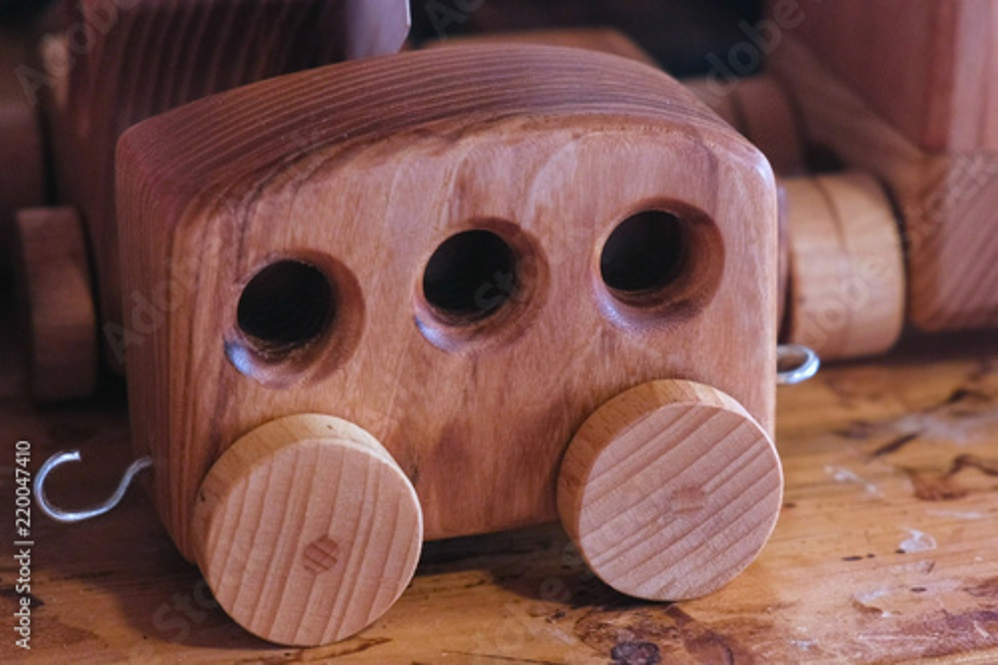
How far should the jaws open to grab the wooden cylinder piece located at (843,266)? No need to be exact. For the wooden cylinder piece located at (843,266), the width is 2 centimetres.
From this vantage point, how far off is the metal hook located at (84,512)? No need to be exact. From where the picture was taken, the metal hook located at (84,512) is about 36 centimetres away.
how big is the wooden cylinder piece located at (843,266) lengthwise
No need to be exact. Measured end to end, the wooden cylinder piece located at (843,266) is approximately 4 centimetres.
Edge to edge, how wide is the metal hook located at (84,512)? No need to be exact. The metal hook located at (84,512) is approximately 1 centimetre in width.
Please give distance of the metal hook located at (84,512) from the wooden cylinder piece located at (843,266). No need to be exact. The Euclidean distance from the metal hook located at (84,512) to the wooden cylinder piece located at (843,266) measures 17 centimetres.
